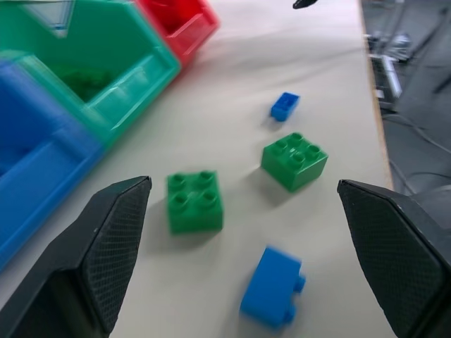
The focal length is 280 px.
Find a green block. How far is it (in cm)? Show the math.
Pixel: (292, 160)
Edges: (274, 143), (314, 178)
Size in pixels = sqrt((314 - 274)^2 + (178 - 143)^2) = 53 px
Real size ≈ 3.8 cm
Depth = focal length * real size / size in pixels = 280 * 3.8 / 53 = 20.1 cm
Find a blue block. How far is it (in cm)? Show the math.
Pixel: (276, 278)
Edges: (261, 322), (291, 257)
Size in pixels = sqrt((291 - 261)^2 + (322 - 257)^2) = 72 px
Real size ≈ 3.4 cm
Depth = focal length * real size / size in pixels = 280 * 3.4 / 72 = 13.2 cm
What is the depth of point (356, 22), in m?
0.416
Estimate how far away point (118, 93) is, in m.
0.203
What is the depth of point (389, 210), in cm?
7.3
